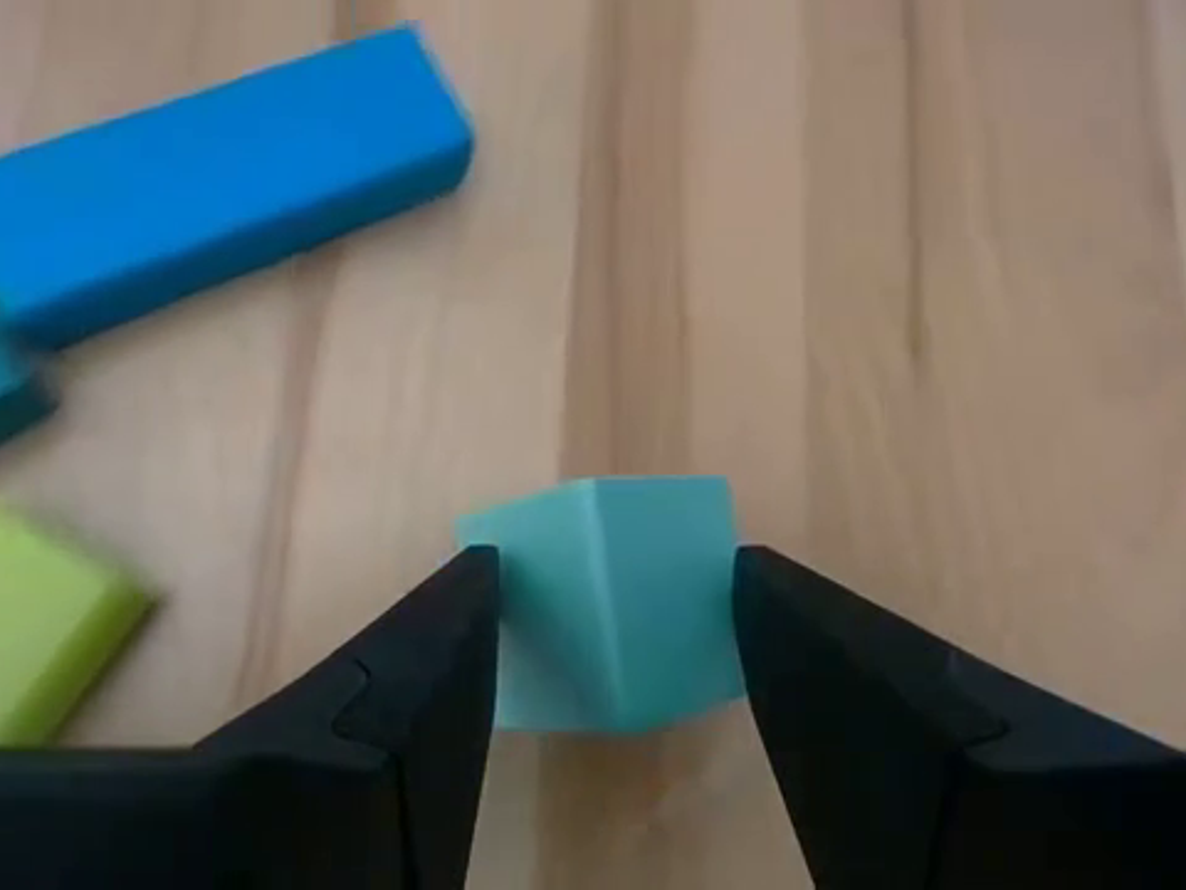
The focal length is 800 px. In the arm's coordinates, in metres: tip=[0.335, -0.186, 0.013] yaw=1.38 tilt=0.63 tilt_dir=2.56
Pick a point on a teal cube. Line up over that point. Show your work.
Teal cube: at (609, 601)
Spot straight below the gripper: (609, 593)
Offset right in the image ≈ -0.005 m
Offset up in the image ≈ -0.002 m
Image right, in the arm's axes = (cos(yaw), sin(yaw)) = (cos(1.38), sin(1.38)) = (0.190, 0.982)
Image up, in the arm's axes = (-sin(yaw), cos(yaw)) = (-0.982, 0.190)
Move = offset right × image right + offset up × image up = -0.005 × (0.190, 0.982) + (-0.002) × (-0.982, 0.190) = (0.001, -0.005) m
Goal = tip + move = (0.335, -0.186) + (0.001, -0.005) = (0.336, -0.191) m
Length of the move = √(0.001² + (-0.005)²) = 0.005 m
Already lined up (within 0.02 m)? 0.005 < 0.02, so yes
